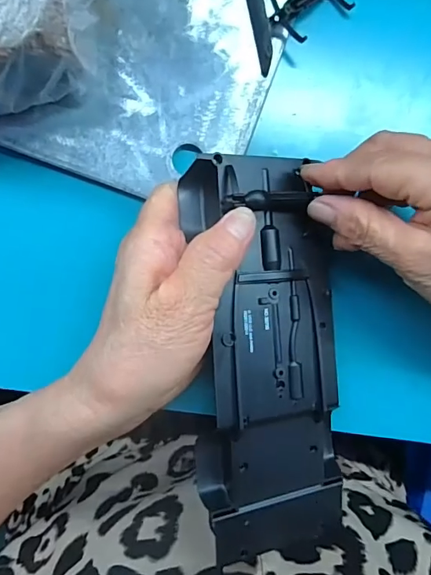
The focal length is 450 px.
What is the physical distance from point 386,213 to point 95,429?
164mm

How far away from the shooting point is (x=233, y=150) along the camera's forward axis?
0.248 metres

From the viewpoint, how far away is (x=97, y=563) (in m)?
0.239

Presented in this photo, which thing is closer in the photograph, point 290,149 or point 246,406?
point 246,406

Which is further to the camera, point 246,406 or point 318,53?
point 318,53

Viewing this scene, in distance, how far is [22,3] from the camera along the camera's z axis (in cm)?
19.0

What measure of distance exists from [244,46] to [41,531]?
1.001 feet

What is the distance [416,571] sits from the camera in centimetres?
23.2

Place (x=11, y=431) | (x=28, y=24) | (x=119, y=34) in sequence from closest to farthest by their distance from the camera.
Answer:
(x=28, y=24)
(x=11, y=431)
(x=119, y=34)

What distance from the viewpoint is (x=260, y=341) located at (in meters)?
0.221

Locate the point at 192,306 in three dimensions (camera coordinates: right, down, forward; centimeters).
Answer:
(-1.0, 0.8, 19.3)

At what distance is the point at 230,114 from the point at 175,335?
0.434 ft

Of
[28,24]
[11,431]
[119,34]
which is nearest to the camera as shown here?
[28,24]

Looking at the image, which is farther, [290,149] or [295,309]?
[290,149]

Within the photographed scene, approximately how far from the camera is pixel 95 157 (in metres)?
0.247

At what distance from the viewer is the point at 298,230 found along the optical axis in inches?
8.95

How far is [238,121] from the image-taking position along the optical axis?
0.247m

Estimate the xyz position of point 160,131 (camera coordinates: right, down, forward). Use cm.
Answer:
(-3.1, -8.8, 24.7)

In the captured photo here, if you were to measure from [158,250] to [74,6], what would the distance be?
0.121 meters

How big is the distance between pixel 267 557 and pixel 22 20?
0.948 feet

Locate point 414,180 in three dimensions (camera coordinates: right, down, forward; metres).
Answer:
(0.081, -0.043, 0.176)

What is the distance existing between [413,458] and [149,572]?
18.74 inches

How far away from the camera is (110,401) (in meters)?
0.200
